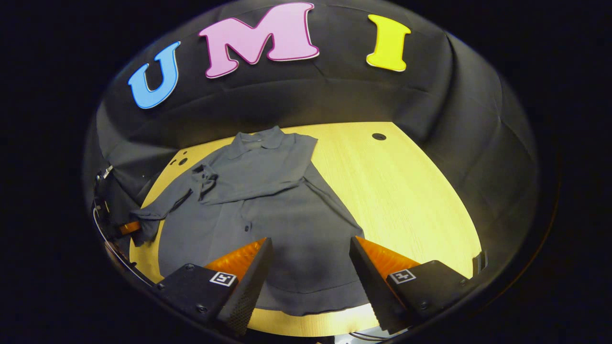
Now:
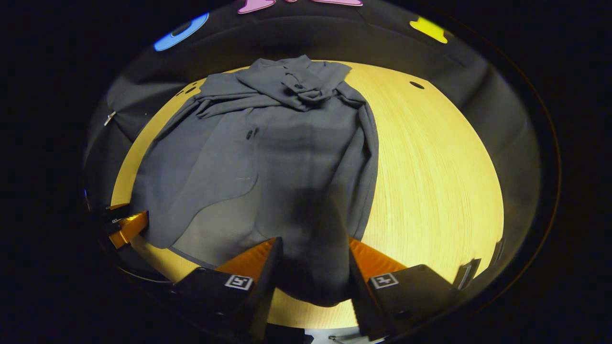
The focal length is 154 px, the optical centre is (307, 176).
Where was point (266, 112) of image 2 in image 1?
[254, 206]
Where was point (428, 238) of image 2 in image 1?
hidden
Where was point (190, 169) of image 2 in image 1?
[209, 250]
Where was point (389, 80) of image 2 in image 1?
[352, 143]
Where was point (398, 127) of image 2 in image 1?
[354, 202]
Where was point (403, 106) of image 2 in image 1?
[362, 175]
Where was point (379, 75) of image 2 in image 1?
[344, 137]
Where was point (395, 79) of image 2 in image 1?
[359, 137]
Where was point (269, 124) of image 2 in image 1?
[258, 217]
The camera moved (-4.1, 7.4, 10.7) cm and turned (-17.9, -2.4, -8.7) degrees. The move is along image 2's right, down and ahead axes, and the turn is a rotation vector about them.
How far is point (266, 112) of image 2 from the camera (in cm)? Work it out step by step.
Same point in image 1: (254, 206)
Lens distortion: too large to triangulate
Estimated depth ≈ 23.0 cm
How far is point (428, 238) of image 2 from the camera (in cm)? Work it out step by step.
Same point in image 1: hidden, so can't triangulate
Estimated depth ≈ 12.5 cm
